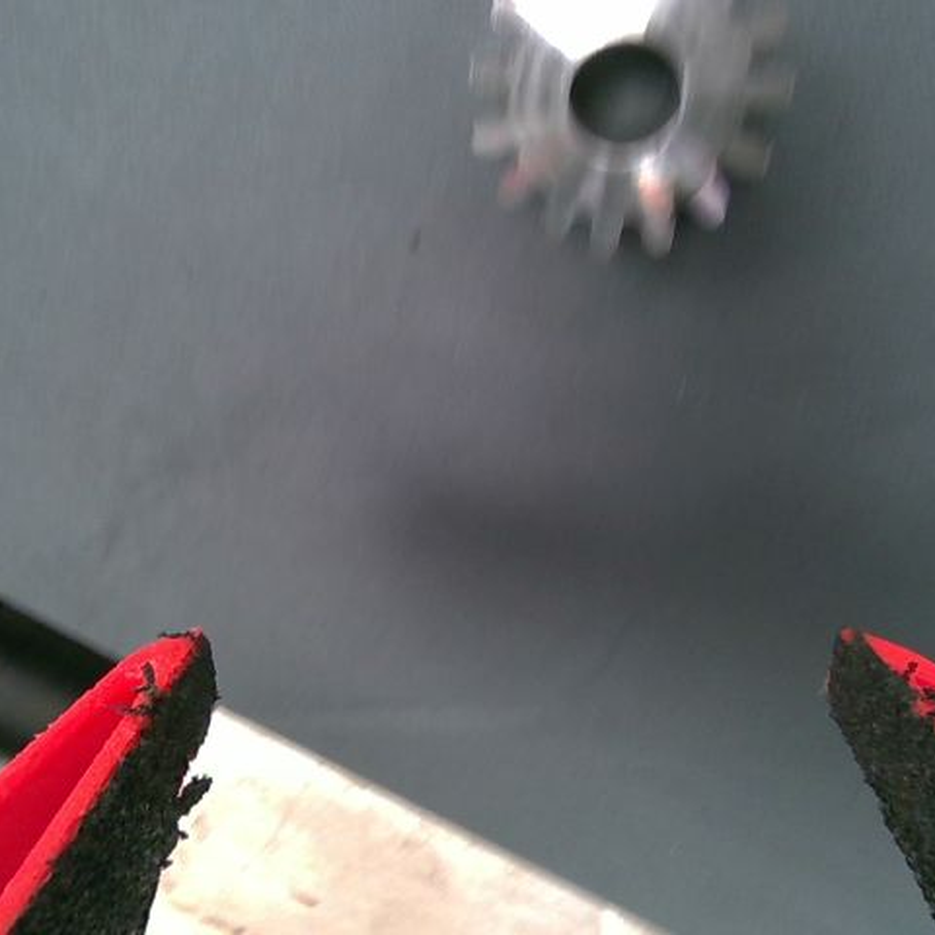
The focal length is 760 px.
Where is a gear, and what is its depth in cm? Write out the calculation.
Location: (632, 121)
Edge pixels: (474, 128), (754, 128)
Apparent span = 754 - 474 = 280 px
True span ~ 4.4 cm
Distance = focal length * true span / apparent span = 760 * 4.4 / 280 = 11.9 cm
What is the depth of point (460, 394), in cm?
15.1
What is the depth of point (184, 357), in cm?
15.6
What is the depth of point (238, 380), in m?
0.16
